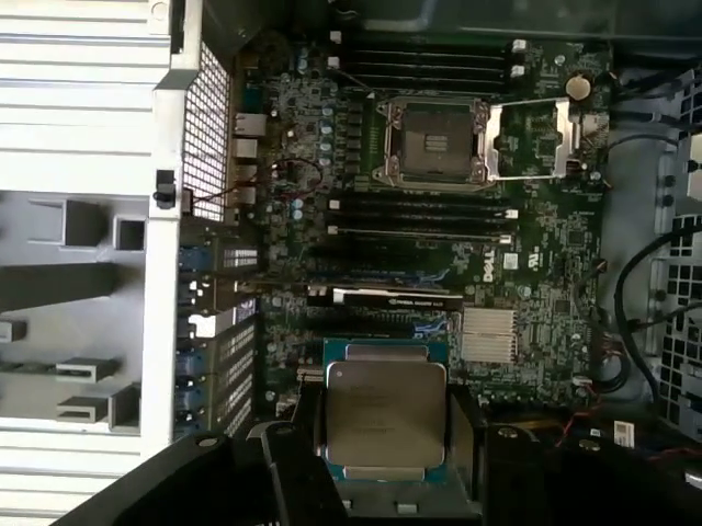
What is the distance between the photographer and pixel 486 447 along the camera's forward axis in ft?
0.347

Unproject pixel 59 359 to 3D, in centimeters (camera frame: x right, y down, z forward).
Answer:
(-26.7, 8.4, 39.3)

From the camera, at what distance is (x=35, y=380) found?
39.3 centimetres

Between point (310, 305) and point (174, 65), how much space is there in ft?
0.663

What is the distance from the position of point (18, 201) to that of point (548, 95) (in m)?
0.476

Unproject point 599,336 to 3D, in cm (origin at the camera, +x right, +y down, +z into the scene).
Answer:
(20.9, 5.8, 36.3)

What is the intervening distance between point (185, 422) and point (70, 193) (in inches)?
10.35

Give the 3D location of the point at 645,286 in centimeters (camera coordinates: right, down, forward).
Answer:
(26.1, 1.6, 38.1)

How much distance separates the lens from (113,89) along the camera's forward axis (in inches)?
15.29

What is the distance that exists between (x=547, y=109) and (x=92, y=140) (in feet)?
1.317

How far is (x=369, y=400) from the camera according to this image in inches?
6.10

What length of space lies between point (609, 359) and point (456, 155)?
0.218m

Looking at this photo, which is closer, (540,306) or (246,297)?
(246,297)

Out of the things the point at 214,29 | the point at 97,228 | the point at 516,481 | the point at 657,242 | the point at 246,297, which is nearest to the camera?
the point at 516,481

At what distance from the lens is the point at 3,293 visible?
10.44 inches

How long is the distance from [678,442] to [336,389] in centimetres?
33.8

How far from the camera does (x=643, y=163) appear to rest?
37.6cm

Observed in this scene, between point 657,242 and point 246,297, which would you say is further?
point 657,242

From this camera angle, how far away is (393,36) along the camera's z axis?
0.359 meters

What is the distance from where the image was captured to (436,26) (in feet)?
1.150

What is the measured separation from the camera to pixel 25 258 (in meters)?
0.389

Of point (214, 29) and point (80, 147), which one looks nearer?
point (214, 29)

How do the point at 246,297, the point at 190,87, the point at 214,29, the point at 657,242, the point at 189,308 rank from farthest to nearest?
1. the point at 657,242
2. the point at 246,297
3. the point at 214,29
4. the point at 189,308
5. the point at 190,87
